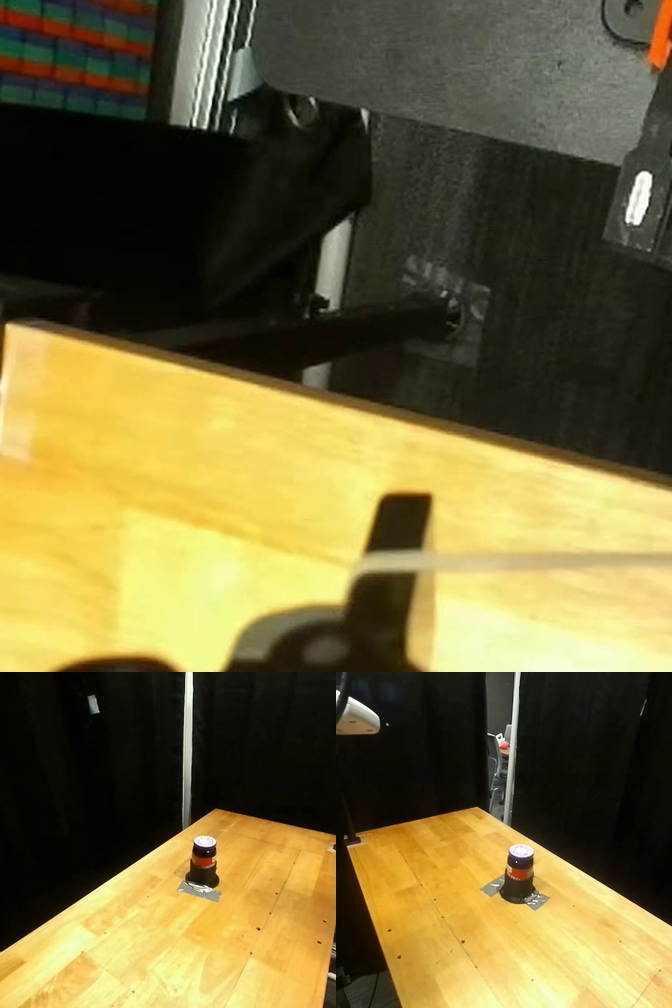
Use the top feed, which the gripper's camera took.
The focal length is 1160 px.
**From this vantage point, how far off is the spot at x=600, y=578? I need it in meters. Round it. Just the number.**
0.43

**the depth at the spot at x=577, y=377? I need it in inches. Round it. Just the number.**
49

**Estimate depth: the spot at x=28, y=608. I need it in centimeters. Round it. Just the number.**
54

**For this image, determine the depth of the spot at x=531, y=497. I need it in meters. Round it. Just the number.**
0.43

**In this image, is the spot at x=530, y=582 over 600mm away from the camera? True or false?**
false

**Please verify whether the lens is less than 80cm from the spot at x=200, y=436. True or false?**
true

